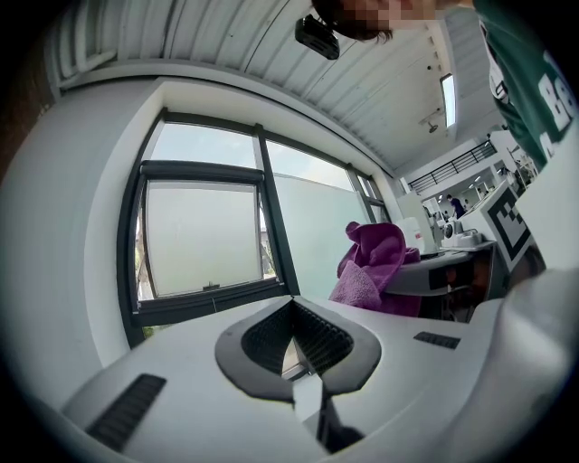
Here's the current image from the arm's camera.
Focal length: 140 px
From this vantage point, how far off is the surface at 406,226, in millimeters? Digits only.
1228
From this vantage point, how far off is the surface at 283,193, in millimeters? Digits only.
1124
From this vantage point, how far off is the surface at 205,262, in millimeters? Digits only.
754
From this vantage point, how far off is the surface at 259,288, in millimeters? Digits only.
728
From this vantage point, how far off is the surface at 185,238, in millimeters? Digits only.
711
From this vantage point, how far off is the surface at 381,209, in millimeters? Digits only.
2326
